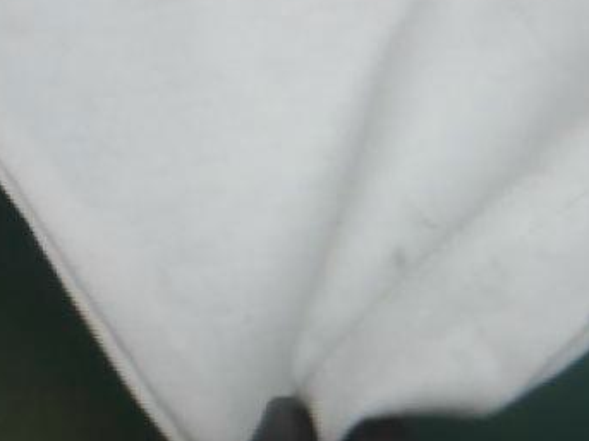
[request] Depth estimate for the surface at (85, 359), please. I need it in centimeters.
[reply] about 20 cm
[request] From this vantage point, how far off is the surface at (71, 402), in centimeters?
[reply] about 20 cm
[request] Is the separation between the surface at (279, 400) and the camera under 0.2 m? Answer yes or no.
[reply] yes
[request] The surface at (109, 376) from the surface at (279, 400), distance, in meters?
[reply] about 0.10 m
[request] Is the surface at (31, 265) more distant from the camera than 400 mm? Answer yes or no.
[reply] no
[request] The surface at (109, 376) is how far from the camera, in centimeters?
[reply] about 20 cm
